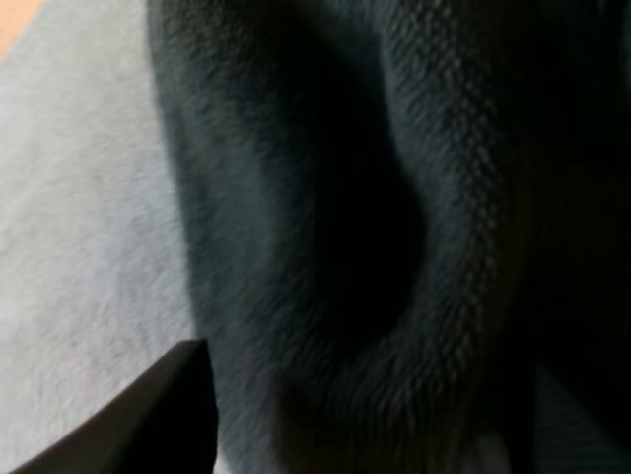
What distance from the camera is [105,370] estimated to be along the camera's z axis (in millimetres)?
278

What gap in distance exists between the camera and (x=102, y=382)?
10.97 inches
